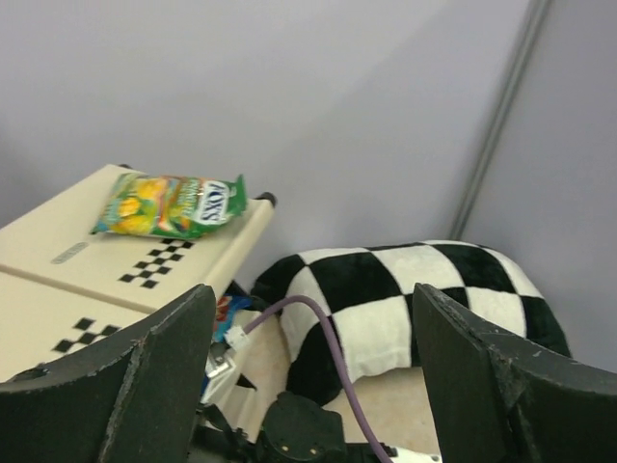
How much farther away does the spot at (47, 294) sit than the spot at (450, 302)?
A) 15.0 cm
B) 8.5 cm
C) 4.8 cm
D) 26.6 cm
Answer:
D
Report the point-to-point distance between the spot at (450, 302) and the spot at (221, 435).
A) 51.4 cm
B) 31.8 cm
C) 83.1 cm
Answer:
B
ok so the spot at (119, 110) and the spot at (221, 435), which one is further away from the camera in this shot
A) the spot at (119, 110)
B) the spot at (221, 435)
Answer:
A
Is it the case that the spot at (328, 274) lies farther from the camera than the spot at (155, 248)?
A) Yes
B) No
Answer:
A
